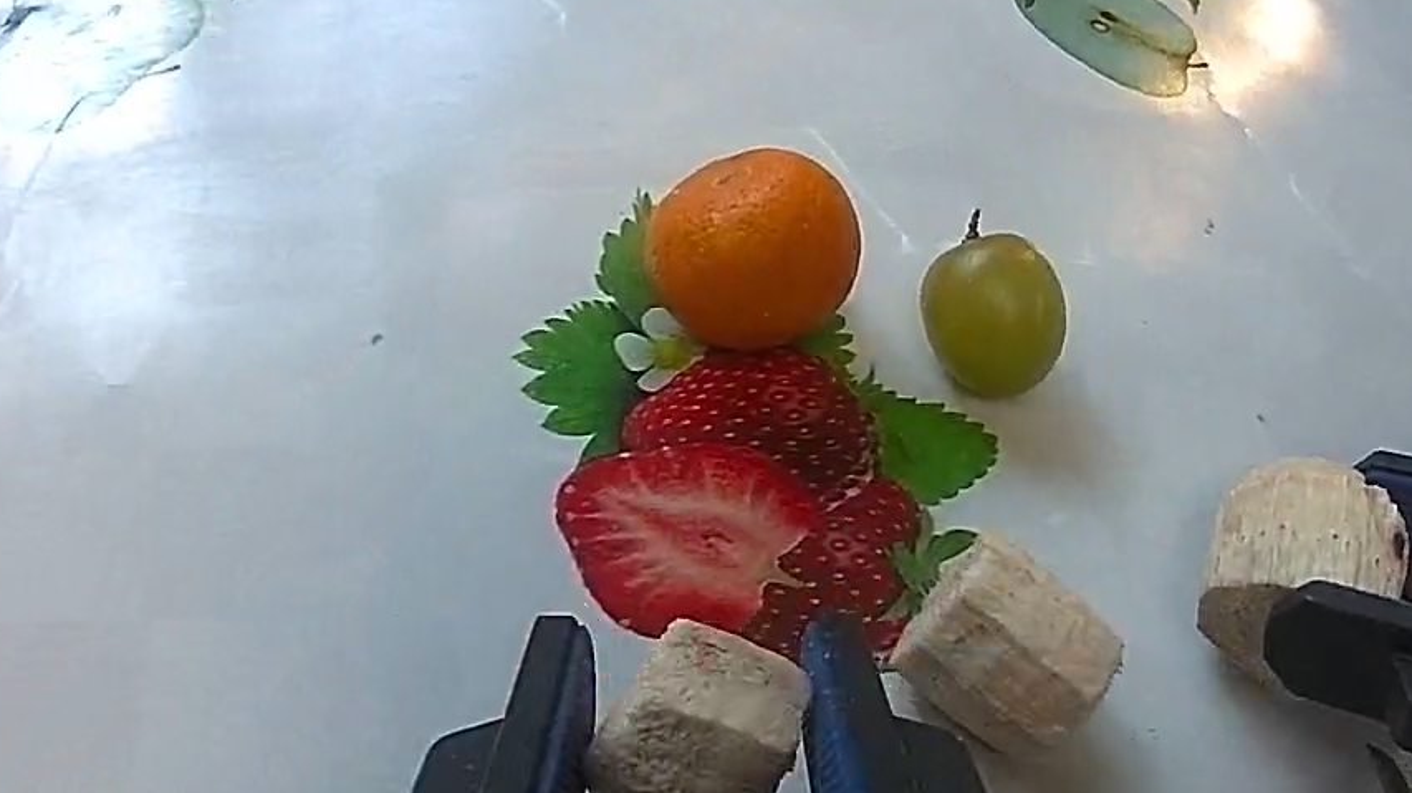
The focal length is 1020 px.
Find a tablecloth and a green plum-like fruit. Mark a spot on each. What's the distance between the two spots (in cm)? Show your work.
Tablecloth: at (346, 124), depth ≈ 19.5 cm
Green plum-like fruit: at (990, 315), depth ≈ 16.4 cm
Offset in the image plane ≈ 12.7 cm
Depth offset = 19.5 - 16.4 = 3.1 cm
Total distance = sqrt(offset in the image plane^2 + depth offset^2) = sqrt(12.7^2 + 3.1^2) = 13.1 cm
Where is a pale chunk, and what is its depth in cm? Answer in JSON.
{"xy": [692, 755], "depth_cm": 10.4}
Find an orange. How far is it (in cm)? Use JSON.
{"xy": [752, 250], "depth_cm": 15.7}
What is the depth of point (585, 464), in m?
0.160
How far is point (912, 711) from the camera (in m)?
0.140
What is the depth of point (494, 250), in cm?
18.1
